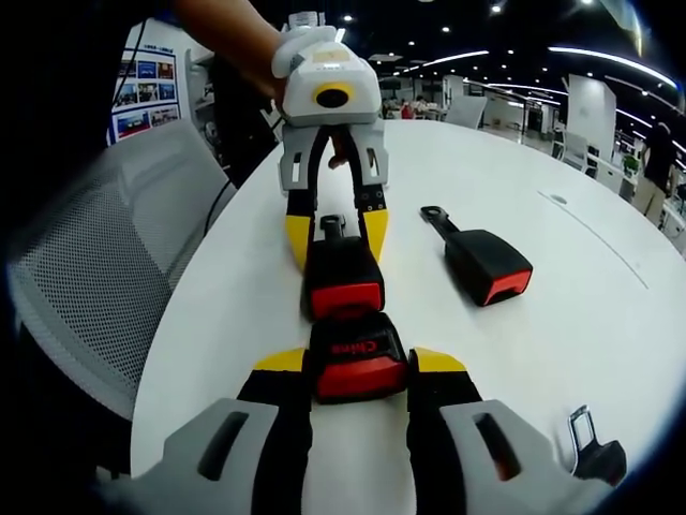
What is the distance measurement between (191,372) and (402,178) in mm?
402

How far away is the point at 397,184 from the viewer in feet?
1.180

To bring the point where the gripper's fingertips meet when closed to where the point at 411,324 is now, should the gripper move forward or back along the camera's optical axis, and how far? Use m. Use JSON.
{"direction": "forward", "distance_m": 0.022}

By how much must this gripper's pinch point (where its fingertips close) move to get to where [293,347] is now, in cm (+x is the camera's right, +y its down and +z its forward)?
(-4.2, 0.1, 1.4)

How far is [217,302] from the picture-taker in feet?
0.577

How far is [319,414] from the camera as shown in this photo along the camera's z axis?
0.333 feet

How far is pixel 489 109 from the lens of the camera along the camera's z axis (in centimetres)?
430.7

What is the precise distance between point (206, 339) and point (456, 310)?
19.3cm

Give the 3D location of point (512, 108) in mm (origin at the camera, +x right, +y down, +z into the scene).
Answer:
(4177, -3707, 3798)

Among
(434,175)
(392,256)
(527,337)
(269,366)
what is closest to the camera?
(269,366)

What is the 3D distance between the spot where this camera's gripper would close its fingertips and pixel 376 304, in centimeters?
3.7

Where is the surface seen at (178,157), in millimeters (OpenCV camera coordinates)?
(-306, -171, 291)

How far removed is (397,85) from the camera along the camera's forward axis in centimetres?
496.0

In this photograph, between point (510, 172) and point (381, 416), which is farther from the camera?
point (510, 172)

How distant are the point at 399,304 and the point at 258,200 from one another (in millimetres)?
305

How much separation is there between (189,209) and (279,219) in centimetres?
17.7

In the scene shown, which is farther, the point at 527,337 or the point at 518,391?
the point at 527,337

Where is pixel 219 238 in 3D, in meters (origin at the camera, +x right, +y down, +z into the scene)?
(-0.176, -0.019, 0.268)

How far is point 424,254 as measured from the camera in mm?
207

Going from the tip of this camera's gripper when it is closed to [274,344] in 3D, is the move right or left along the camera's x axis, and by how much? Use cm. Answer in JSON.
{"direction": "left", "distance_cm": 5.6}

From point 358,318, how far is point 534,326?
0.137 meters

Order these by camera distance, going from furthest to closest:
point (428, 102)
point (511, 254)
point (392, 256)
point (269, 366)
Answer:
point (428, 102)
point (392, 256)
point (511, 254)
point (269, 366)

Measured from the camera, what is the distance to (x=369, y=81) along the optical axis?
0.119 meters

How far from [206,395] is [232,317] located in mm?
70

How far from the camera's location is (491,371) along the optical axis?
0.353 feet

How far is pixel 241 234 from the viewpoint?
0.270m

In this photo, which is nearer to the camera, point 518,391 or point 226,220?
point 518,391
